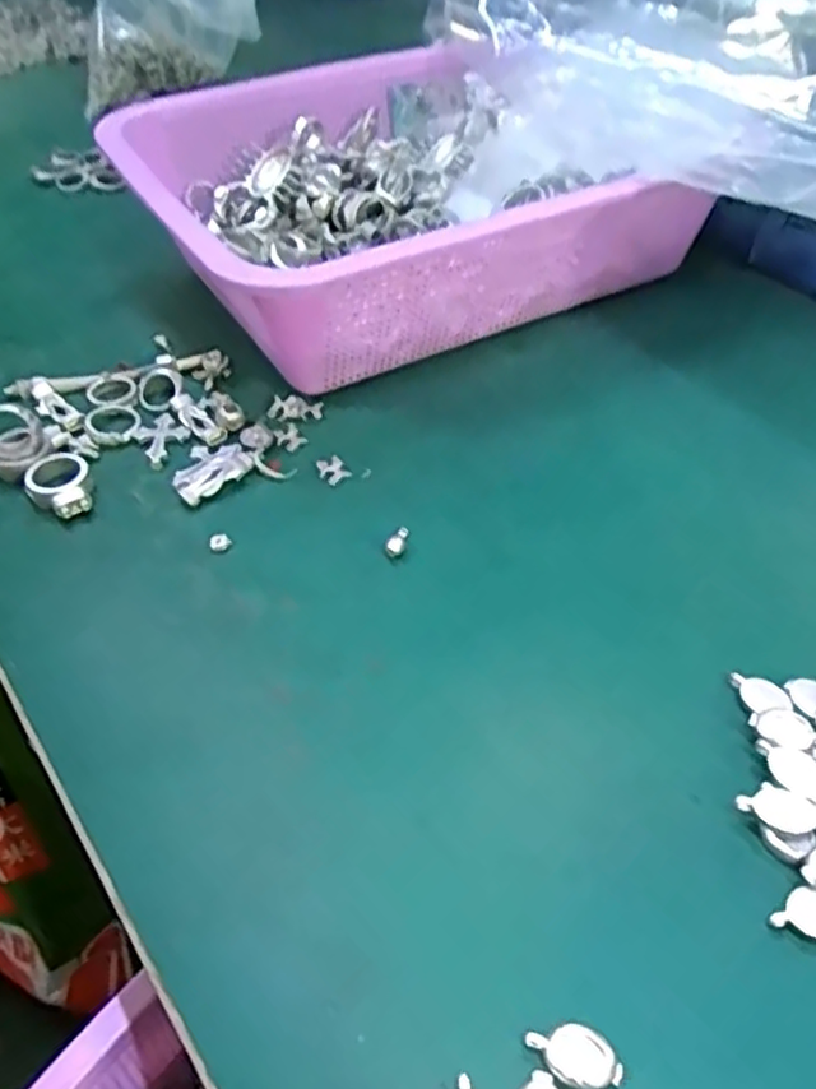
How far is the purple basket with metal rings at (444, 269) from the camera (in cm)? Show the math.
Edge pixels: (96, 125), (712, 207)
Real size ≈ 33.7 cm
Size in pixels = √((712 - 96)² + (207 - 125)²) = 621 px
Focal length ≈ 840 px
Depth = focal length · real size / size in pixels = 840 · 33.7 / 621 = 45.6 cm
